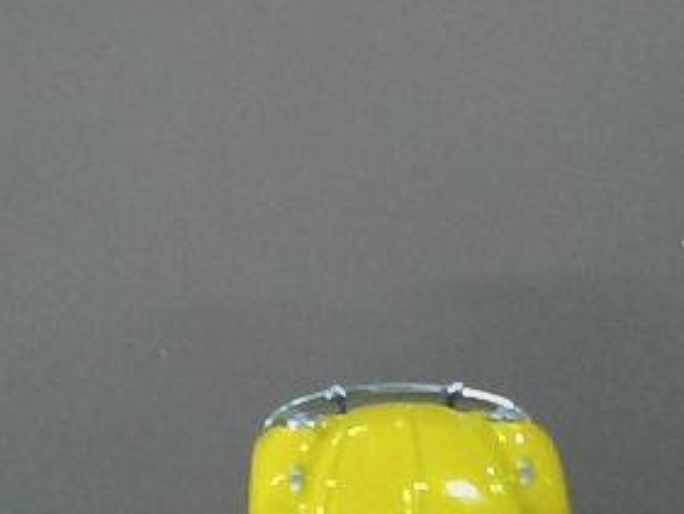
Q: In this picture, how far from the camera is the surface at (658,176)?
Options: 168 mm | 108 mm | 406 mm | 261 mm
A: 261 mm
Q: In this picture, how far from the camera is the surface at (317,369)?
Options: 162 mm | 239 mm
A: 239 mm
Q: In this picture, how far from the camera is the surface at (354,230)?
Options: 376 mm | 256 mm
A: 256 mm
